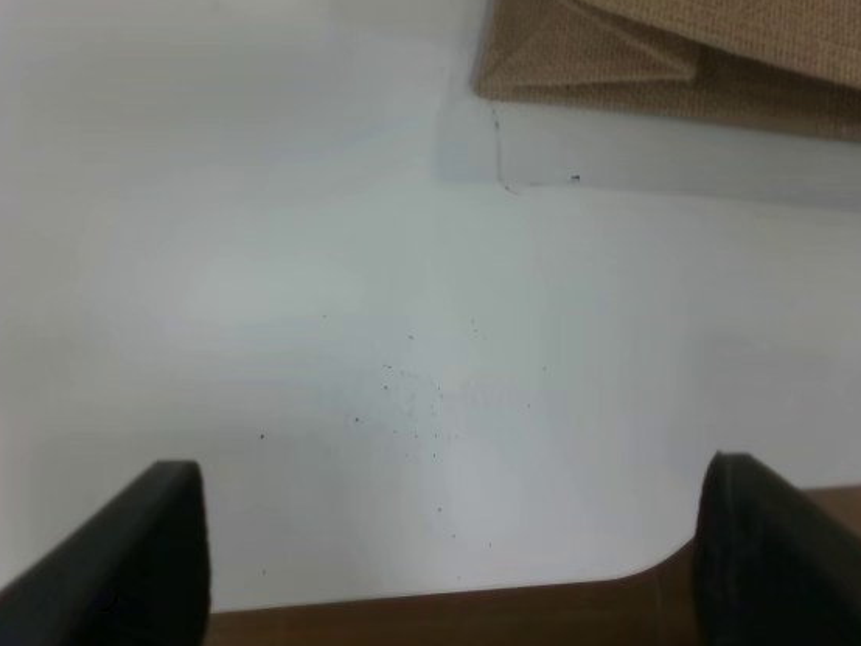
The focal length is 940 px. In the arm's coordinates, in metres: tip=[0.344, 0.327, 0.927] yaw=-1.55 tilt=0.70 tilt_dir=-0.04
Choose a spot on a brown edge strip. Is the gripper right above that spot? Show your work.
Brown edge strip: pixel (434, 623)
Spot straight below the gripper: (408, 564)
Error right in the image: about 0.009 m
Error up in the image: about -0.019 m
Image right, in the arm's axes = (cos(yaw), sin(yaw)) = (cos(-1.55), sin(-1.55)) = (0.021, -1.000)
Image up, in the arm's axes = (-sin(yaw), cos(yaw)) = (1.000, 0.021)
Move = error right * image right + error up * image up = 0.009 * (0.021, -1.000) + (-0.019) * (1.000, 0.021) = (-0.019, -0.009) m
Goal = tip + move = (0.344, 0.327) + (-0.019, -0.009) = (0.325, 0.318) m
Distance to move = sqrt((-0.019)^2 + (-0.009)^2) = 0.021 m
Lined up (within 0.02 m)? 0.021 >= 0.02, so no
